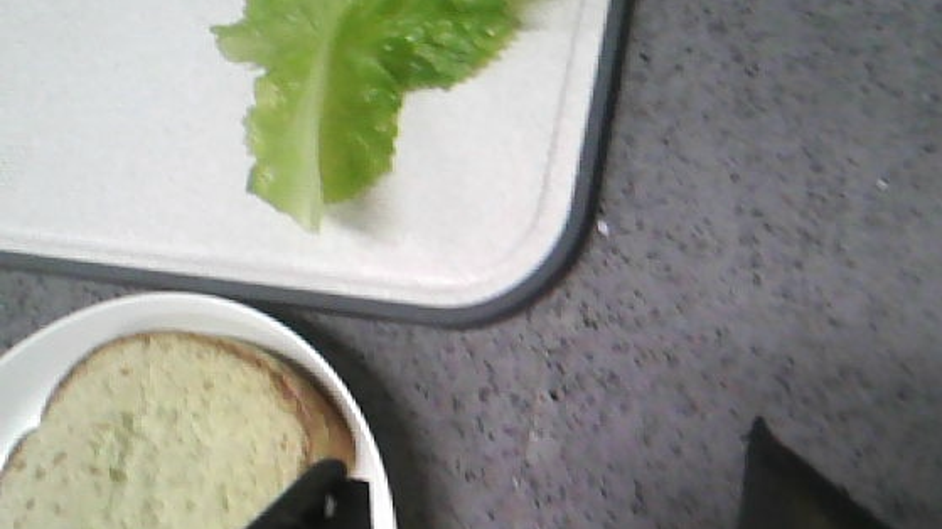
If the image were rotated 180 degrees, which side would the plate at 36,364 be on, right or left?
right
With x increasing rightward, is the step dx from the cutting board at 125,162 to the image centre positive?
yes
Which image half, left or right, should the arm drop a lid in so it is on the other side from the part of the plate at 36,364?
right
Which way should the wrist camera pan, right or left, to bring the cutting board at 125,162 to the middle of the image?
left
